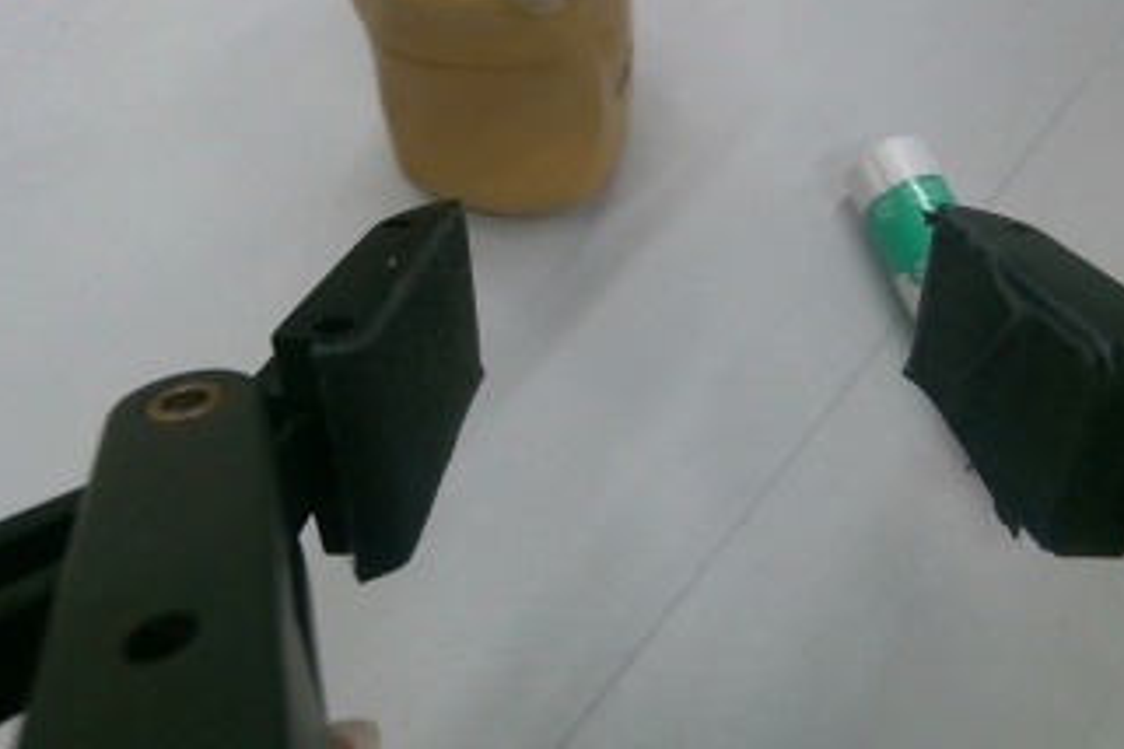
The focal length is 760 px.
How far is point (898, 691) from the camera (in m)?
0.177
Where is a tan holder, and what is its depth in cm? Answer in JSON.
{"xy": [505, 78], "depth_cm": 17.9}
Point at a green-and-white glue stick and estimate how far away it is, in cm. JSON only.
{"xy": [898, 183], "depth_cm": 21.3}
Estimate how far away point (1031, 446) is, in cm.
8.7
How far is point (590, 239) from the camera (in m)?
0.223
